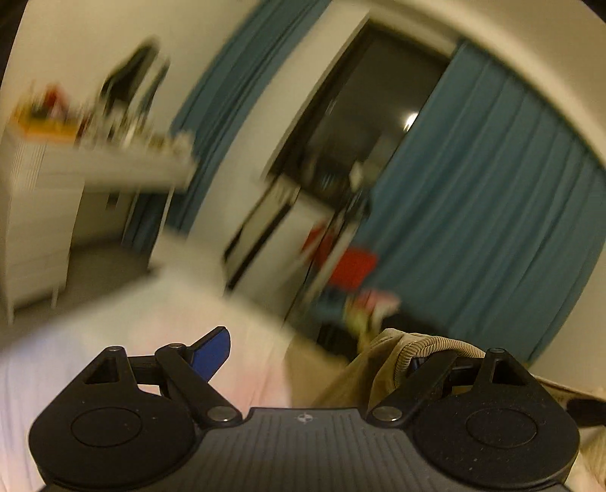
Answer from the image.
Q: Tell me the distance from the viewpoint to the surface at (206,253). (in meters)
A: Around 1.443 m
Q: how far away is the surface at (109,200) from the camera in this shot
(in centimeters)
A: Around 146.7 cm
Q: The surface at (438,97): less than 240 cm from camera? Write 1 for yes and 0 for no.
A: 1
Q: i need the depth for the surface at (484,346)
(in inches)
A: Around 61.9 in
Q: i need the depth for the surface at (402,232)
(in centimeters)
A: Around 158.5 cm
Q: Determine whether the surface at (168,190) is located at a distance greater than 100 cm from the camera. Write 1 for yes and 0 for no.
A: 1
